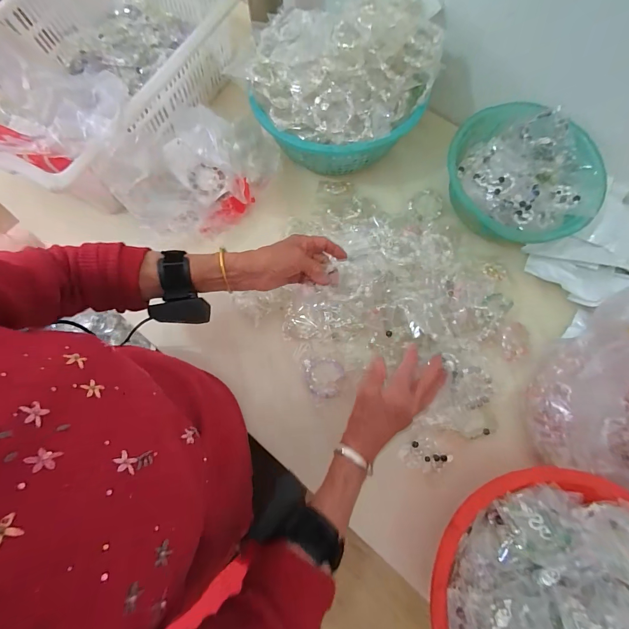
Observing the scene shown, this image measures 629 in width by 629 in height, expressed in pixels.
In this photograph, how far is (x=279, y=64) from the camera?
0.49 meters

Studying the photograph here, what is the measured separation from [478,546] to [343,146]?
56.2 centimetres

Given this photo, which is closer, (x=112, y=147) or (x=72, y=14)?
(x=112, y=147)

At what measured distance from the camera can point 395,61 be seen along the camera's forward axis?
1.588 feet

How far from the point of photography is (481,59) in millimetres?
644

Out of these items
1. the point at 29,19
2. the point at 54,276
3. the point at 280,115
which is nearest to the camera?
the point at 54,276

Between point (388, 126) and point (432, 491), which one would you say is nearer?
point (432, 491)

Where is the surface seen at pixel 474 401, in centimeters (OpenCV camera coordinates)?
(23.8, 12.9, 46.1)

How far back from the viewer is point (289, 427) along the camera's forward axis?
1.536 feet

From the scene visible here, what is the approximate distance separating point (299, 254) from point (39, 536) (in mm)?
329

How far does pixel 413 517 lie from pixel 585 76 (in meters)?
0.99

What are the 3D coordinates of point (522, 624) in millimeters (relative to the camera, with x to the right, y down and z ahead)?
(217, 324, 323)

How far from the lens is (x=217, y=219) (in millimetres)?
545

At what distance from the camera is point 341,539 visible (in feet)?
1.01

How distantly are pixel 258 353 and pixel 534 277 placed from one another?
1.619 ft

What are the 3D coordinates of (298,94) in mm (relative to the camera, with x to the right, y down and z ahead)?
(-25, -340, 478)

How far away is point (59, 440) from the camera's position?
0.620 ft

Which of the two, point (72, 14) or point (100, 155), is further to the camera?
point (72, 14)

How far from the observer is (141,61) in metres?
0.59

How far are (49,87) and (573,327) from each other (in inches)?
35.30

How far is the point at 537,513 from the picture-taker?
347 mm

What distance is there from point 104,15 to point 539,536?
3.581 ft

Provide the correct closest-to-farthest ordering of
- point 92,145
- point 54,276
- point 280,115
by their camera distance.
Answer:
point 54,276, point 92,145, point 280,115
